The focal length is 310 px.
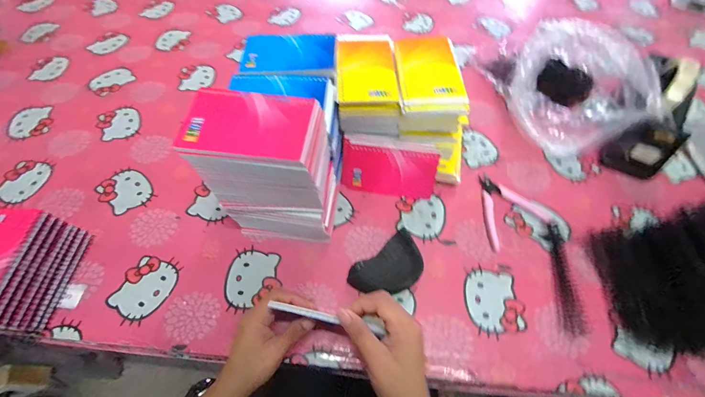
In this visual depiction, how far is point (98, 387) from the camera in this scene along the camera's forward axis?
1.05 meters

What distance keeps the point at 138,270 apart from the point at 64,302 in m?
0.09

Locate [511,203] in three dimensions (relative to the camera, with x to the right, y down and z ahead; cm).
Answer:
(24.5, 0.8, 48.1)

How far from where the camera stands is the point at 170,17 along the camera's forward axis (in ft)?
2.48

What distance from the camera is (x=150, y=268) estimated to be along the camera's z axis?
43.1 centimetres

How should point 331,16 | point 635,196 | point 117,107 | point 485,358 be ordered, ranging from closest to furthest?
point 485,358
point 635,196
point 117,107
point 331,16

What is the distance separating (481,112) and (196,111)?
489 millimetres

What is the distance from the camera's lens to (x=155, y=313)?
0.40 m

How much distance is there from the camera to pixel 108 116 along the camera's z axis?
1.889 feet

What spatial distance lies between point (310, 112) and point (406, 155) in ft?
0.57

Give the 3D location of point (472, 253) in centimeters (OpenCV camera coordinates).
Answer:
(17.0, 7.8, 44.1)

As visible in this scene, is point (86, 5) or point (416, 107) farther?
point (86, 5)

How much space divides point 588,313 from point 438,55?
0.39m

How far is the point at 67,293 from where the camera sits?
41.2 centimetres

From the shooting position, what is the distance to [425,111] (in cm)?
39.5

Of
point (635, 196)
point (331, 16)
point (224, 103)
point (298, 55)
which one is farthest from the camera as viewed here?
point (331, 16)

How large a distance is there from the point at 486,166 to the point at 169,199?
0.51 meters

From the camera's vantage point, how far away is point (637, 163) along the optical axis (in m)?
0.48

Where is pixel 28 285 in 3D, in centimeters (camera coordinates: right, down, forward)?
(-38.6, 10.3, 37.1)

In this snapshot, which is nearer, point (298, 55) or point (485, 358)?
point (485, 358)

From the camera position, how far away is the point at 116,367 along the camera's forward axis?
1.09m

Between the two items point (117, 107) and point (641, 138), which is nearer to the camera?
point (641, 138)

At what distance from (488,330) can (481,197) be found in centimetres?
19.6
